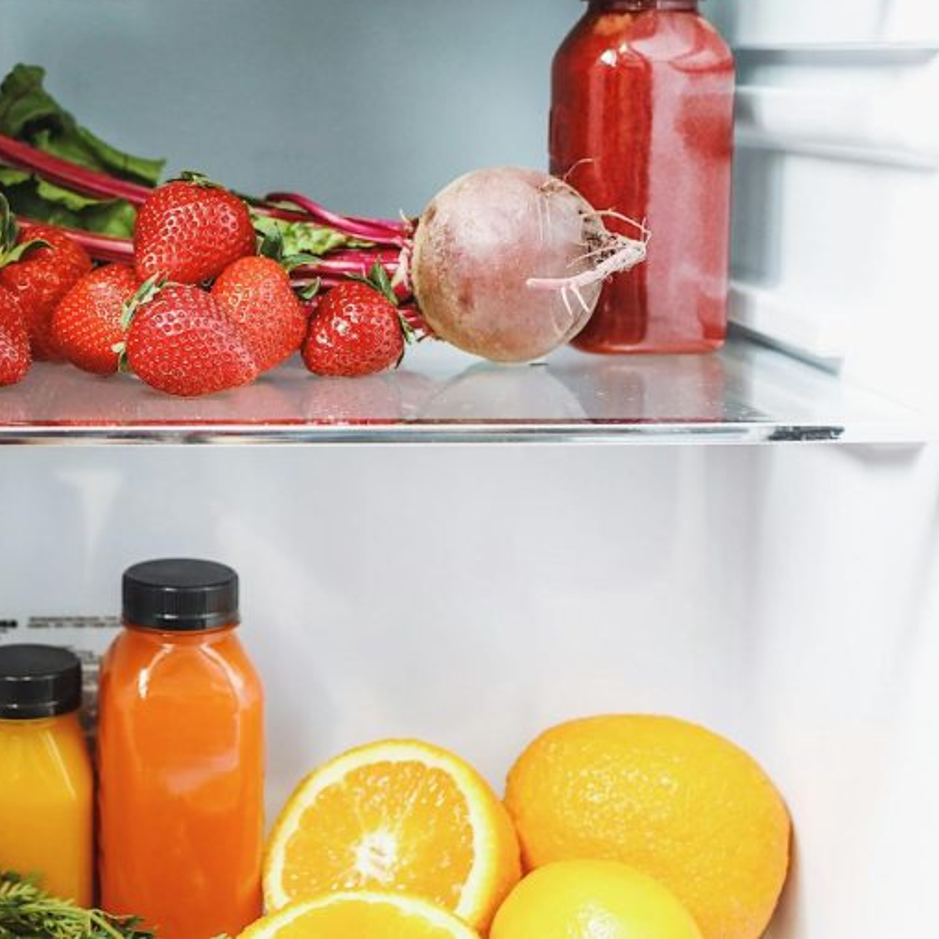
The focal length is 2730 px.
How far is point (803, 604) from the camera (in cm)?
96.2
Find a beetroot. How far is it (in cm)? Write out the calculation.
Pixel: (511, 262)
Opposite edges: (414, 279), (642, 244)
Span in the image = sqrt((642 - 414)^2 + (279 - 244)^2) = 231 px
Real span ≈ 7.5 cm
Depth = focal length * real span / span in the image = 2730 * 7.5 / 231 = 88.6 cm
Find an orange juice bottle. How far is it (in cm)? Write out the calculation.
Pixel: (28, 768)
Opposite edges: (11, 646), (45, 890)
Span in the image = sqrt((45 - 11)^2 + (890 - 646)^2) = 246 px
Real span ≈ 8.7 cm
Depth = focal length * real span / span in the image = 2730 * 8.7 / 246 = 96.5 cm
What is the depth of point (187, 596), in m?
0.926
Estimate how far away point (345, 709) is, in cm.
103.3
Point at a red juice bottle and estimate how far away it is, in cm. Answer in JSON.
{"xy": [650, 146], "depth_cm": 92.4}
